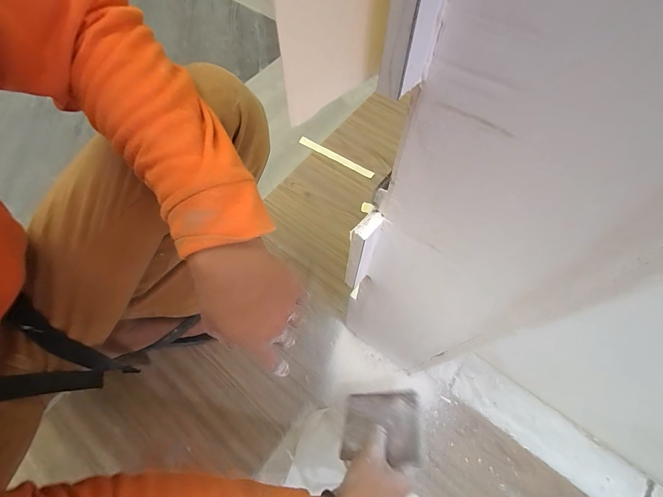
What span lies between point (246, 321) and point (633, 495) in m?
0.639

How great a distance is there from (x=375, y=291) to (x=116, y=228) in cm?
28.5

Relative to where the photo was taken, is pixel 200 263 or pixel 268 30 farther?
pixel 268 30

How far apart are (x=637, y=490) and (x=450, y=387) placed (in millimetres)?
291

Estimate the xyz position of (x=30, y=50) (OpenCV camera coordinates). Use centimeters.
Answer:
(-21.2, -13.9, 22.1)

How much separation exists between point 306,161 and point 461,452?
0.641 metres

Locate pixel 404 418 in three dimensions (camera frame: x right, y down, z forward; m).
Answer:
(0.100, 0.231, 0.428)

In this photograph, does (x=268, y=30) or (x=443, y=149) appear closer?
(x=443, y=149)

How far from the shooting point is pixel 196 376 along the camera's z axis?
1.786ft

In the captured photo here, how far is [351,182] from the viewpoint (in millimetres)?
718

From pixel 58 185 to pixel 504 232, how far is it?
1.419ft

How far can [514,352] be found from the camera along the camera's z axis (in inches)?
19.28

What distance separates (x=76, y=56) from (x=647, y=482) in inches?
34.23

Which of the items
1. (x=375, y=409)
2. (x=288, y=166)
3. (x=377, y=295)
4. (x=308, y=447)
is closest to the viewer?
(x=377, y=295)

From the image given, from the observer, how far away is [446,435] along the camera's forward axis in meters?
0.500

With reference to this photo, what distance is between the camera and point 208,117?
280mm

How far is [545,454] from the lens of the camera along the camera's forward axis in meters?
0.488

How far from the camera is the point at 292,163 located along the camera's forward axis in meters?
0.746

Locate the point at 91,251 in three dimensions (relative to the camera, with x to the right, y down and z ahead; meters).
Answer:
(-0.264, 0.003, 0.347)

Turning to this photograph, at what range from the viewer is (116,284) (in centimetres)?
35.6

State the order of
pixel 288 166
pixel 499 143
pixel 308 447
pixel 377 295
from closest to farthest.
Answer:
pixel 499 143 → pixel 377 295 → pixel 308 447 → pixel 288 166

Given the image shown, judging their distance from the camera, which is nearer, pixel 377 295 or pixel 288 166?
pixel 377 295

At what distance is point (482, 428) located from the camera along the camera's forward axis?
505mm
